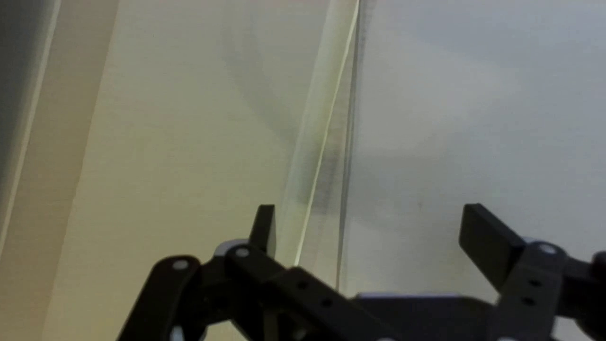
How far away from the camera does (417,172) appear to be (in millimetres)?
176

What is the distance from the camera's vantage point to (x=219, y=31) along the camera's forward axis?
212 millimetres

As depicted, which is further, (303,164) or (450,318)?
(303,164)

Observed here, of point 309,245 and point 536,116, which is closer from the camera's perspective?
point 536,116

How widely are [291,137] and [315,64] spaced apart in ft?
0.141

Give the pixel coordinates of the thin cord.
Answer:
(326, 132)

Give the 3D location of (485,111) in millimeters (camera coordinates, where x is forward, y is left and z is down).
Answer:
(168, -87, -29)

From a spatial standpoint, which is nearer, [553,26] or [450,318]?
[450,318]

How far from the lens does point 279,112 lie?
0.656 ft

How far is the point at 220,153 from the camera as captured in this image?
0.209m

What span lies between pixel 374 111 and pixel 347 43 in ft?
0.134

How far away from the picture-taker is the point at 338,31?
192mm

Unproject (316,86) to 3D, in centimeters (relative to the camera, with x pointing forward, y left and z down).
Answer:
(19.5, -0.7, -4.8)

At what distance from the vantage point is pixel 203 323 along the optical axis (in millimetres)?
113

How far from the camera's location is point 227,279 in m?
0.111

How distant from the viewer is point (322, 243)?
19.0cm

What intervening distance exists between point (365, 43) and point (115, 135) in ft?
0.558

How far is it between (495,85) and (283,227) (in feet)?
0.428
